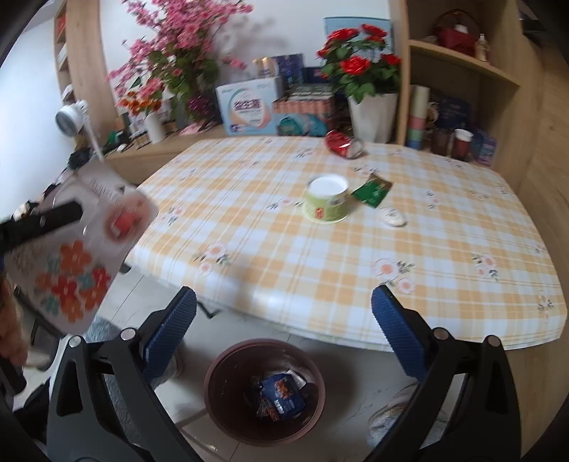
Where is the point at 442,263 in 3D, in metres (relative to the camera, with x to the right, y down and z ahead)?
(0.248, 0.056, 0.276)

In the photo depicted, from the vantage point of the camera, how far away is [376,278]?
0.918 ft

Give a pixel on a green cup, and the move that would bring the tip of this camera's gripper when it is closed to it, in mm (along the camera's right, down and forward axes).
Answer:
[327, 203], offset (68, -77, 223)

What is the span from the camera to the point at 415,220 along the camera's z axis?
0.352 metres

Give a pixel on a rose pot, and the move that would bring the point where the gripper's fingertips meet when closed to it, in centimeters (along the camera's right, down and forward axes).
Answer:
(370, 114), offset (26.7, -39.4, 45.6)

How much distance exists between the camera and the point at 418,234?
0.328 m

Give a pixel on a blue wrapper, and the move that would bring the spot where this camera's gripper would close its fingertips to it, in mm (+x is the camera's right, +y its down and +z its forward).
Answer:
(281,395), offset (-11, 442, 365)

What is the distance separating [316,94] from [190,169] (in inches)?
21.15

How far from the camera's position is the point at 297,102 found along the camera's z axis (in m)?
0.641

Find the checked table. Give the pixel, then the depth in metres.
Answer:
[320,277], 0.294 metres

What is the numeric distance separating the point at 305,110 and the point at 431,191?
18.43 inches

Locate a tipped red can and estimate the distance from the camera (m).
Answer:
[343,144], 0.517 m

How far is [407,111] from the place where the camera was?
513 millimetres

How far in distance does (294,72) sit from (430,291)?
0.878 m

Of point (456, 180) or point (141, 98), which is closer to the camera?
point (456, 180)

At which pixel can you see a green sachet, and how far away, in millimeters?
[373, 188], 410 millimeters

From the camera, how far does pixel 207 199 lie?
0.470m

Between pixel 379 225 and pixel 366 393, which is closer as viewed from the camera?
pixel 379 225

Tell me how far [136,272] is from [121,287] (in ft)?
0.413

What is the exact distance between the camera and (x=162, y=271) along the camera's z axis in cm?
34.5

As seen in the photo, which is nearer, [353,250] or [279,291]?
[279,291]

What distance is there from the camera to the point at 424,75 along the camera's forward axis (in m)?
0.613

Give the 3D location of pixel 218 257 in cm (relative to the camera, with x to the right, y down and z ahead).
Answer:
(-10.6, 4.7, 34.0)
